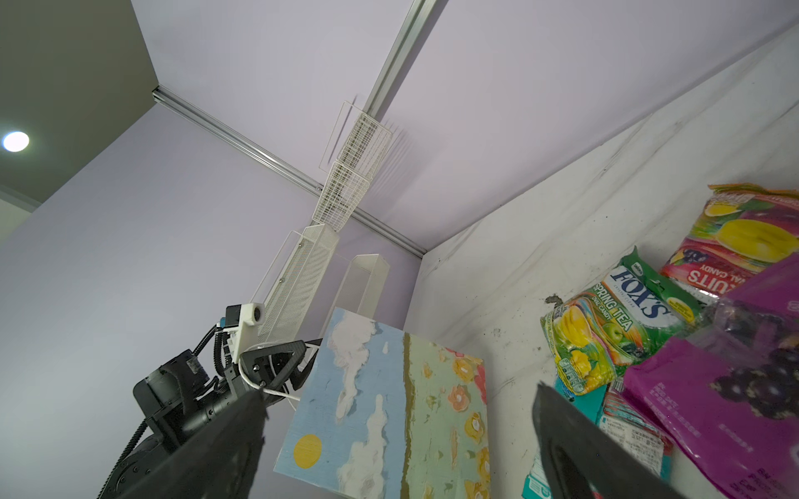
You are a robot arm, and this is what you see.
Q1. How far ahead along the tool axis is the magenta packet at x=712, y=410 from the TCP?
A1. 2.3 inches

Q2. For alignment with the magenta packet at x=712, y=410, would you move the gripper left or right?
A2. right

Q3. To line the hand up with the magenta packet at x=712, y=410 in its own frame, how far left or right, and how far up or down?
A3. right by 8.3 inches / down by 3.5 inches

